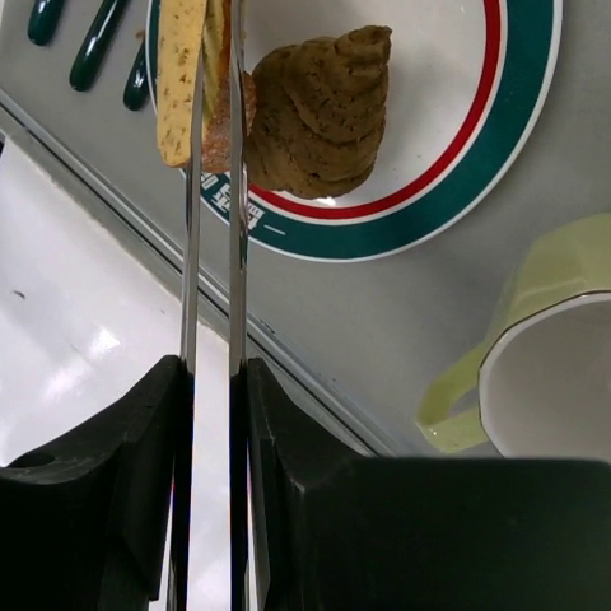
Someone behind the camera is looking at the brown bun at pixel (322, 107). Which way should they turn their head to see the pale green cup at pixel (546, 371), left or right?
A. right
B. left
A. right
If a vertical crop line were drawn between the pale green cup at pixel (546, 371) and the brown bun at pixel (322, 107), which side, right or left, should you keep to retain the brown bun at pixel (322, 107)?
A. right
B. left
B. left
